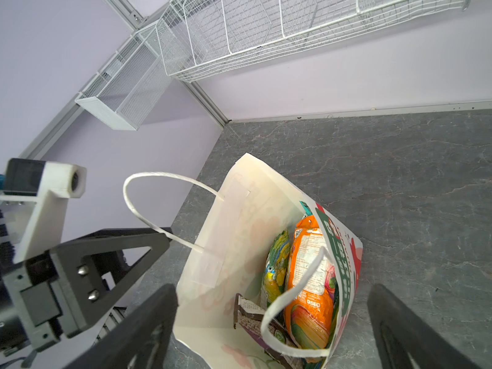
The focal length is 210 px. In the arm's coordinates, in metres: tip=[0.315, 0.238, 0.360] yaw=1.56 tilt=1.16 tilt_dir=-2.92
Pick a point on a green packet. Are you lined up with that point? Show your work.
Green packet: pixel (275, 265)
Where the gripper would land if lowered vertically: (343, 318)
Gap right in the picture: about -0.095 m
Gap up in the picture: about 0.069 m
Picture right, in the arm's axes = (cos(yaw), sin(yaw)) = (cos(1.56), sin(1.56)) = (0.011, 1.000)
Picture up, in the arm's axes = (-sin(yaw), cos(yaw)) = (-1.000, 0.011)
Move = gap right * picture right + gap up * picture up = -0.095 * (0.011, 1.000) + 0.069 * (-1.000, 0.011) = (-0.070, -0.094) m
Goal = tip + move = (0.315, 0.238) + (-0.070, -0.094) = (0.245, 0.144) m
Distance to move = sqrt((-0.070)^2 + (-0.094)^2) = 0.117 m
Lined up (within 0.02 m)? 0.117 >= 0.02, so no
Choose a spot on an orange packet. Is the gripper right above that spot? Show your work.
Orange packet: pixel (308, 287)
Where the gripper would land if lowered vertically: (343, 318)
Gap right in the picture: about -0.034 m
Gap up in the picture: about 0.031 m
Picture right, in the arm's axes = (cos(yaw), sin(yaw)) = (cos(1.56), sin(1.56)) = (0.011, 1.000)
Picture up, in the arm's axes = (-sin(yaw), cos(yaw)) = (-1.000, 0.011)
Move = gap right * picture right + gap up * picture up = -0.034 * (0.011, 1.000) + 0.031 * (-1.000, 0.011) = (-0.031, -0.034) m
Goal = tip + move = (0.315, 0.238) + (-0.031, -0.034) = (0.284, 0.204) m
Distance to move = sqrt((-0.031)^2 + (-0.034)^2) = 0.046 m
Lined up (within 0.02 m)? 0.046 >= 0.02, so no
